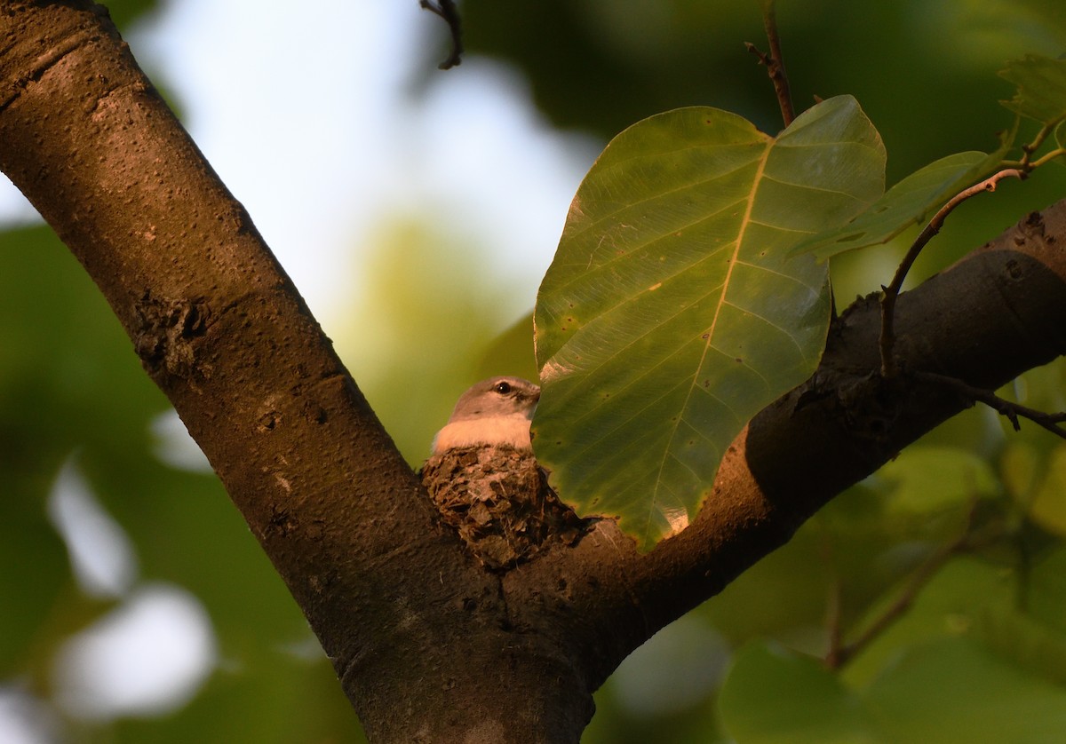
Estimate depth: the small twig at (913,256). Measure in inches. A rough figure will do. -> 16
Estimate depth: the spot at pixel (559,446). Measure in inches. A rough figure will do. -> 18
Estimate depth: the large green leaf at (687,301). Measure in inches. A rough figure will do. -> 18
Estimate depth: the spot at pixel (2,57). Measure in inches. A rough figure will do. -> 19
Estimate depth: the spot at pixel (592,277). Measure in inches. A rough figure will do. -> 18
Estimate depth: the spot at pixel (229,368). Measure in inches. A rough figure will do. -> 19
